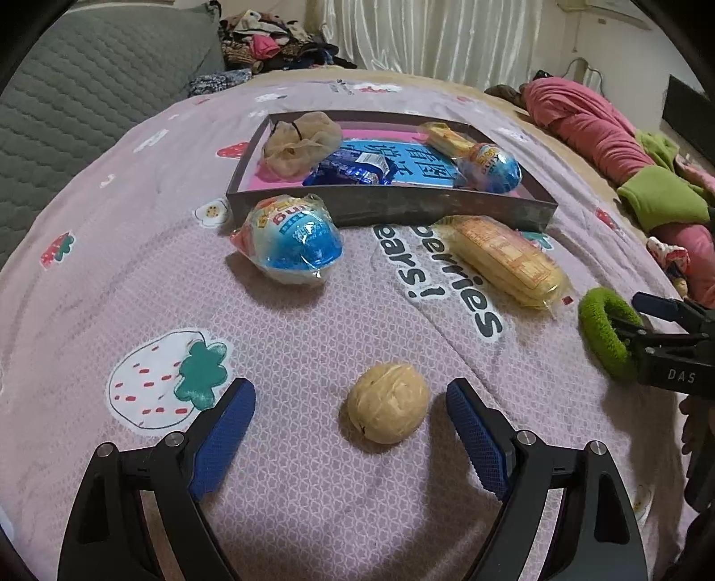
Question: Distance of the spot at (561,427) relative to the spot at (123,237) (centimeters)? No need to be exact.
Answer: roughly 35 cm

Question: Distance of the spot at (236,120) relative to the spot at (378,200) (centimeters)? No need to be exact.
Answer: roughly 36 cm

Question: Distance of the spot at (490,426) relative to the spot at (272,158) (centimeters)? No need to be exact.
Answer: roughly 27 cm

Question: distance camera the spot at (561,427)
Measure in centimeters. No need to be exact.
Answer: roughly 10 cm

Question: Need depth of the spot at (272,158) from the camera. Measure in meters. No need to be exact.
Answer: roughly 0.23 m

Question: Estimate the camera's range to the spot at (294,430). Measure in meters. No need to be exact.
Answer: roughly 0.11 m

